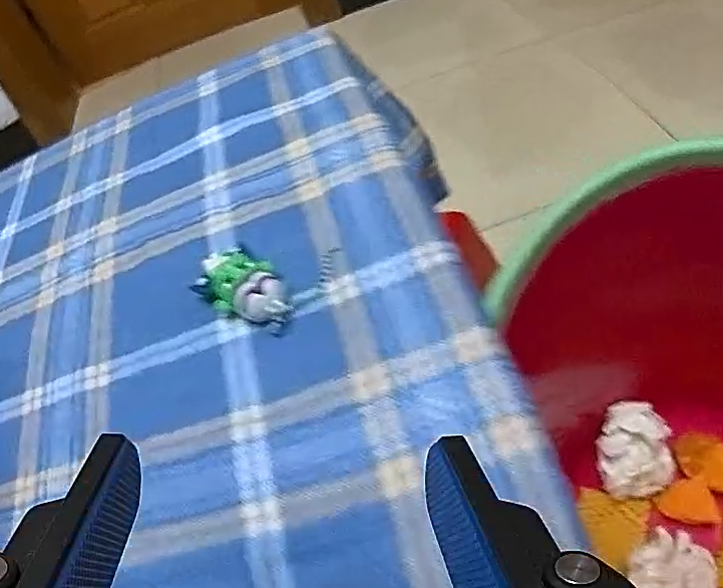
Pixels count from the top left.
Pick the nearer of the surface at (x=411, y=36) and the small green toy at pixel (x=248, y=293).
the small green toy at pixel (x=248, y=293)

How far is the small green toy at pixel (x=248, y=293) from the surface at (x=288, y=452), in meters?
0.066 meters

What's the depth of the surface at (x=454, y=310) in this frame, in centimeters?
22.8 centimeters

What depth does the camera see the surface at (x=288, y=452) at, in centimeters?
20.8 centimeters

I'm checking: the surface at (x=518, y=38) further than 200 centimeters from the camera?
no

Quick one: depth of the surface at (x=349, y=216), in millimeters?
276 millimeters

